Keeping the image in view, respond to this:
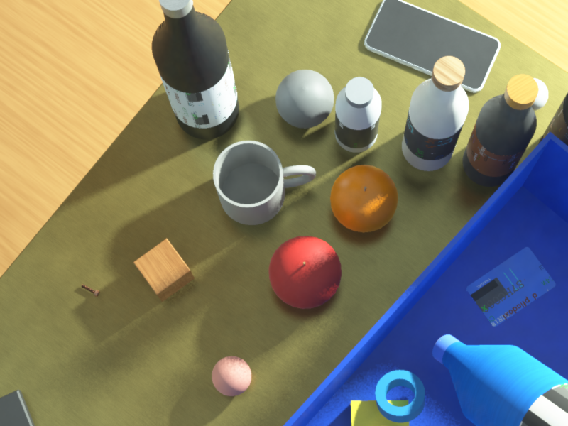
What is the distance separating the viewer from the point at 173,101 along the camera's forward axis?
122.6 cm

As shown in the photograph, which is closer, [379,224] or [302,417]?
[302,417]

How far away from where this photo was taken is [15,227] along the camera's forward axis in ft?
6.81

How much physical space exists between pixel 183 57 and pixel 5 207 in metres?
1.07

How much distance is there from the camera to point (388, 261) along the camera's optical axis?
1275mm

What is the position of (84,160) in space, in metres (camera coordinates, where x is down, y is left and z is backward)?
(-0.097, 0.370, -2.105)

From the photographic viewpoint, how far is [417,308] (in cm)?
125.8

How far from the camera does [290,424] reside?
1065 millimetres

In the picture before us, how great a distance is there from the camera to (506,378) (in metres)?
1.08

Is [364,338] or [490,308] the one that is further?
[490,308]

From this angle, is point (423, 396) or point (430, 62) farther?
point (430, 62)

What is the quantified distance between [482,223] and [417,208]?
0.351ft

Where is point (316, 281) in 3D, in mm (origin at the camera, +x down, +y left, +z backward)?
(73, -34, -1202)

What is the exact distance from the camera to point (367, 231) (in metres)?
1.25

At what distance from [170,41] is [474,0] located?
1.18m

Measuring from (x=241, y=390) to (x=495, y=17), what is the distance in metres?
1.18

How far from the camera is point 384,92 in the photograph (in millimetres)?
1327

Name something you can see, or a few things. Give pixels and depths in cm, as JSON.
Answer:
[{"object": "block", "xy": [164, 270], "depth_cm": 123.5}, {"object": "bottle", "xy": [436, 116], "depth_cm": 114.9}]
